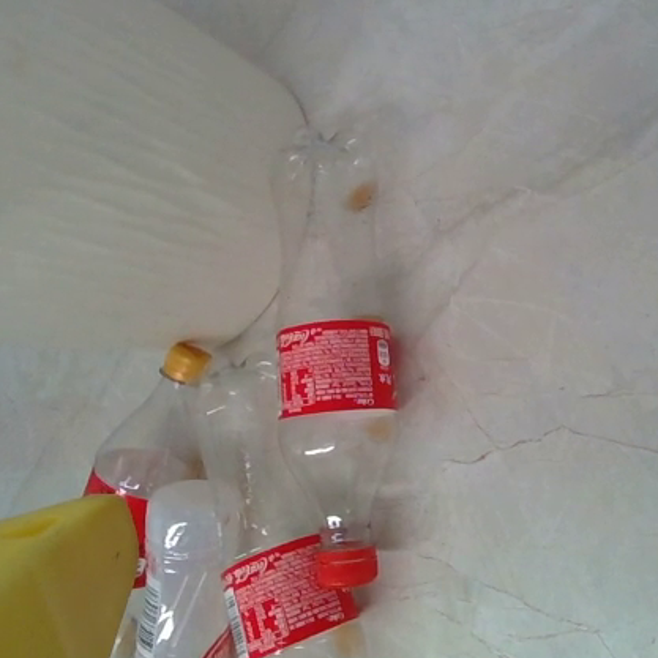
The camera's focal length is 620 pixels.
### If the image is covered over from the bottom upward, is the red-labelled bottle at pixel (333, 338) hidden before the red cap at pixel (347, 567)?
no

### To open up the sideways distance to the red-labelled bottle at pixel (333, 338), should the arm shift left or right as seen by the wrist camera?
right

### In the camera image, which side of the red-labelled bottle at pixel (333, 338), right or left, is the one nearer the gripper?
right

